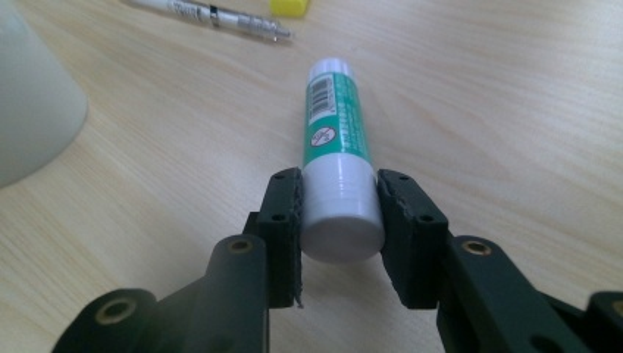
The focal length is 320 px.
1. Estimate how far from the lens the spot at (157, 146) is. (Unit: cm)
Around 16.1 cm.
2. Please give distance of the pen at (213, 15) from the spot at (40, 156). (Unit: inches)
Estimated: 5.1 in.
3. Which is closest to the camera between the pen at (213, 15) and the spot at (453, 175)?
The nearer one is the spot at (453, 175).
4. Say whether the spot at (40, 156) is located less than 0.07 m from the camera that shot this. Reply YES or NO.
NO
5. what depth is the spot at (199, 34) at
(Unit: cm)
It's about 21.2 cm away.
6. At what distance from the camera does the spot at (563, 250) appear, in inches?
Roughly 4.9 in.
